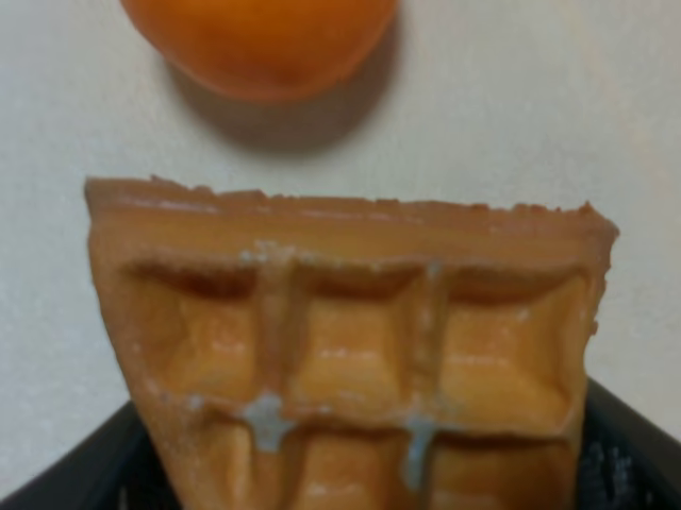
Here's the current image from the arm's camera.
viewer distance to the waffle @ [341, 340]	3.2 inches.
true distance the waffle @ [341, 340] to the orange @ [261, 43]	3.4 inches.
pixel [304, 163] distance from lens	7.5 inches.
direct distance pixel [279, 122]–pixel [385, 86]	1.3 inches.
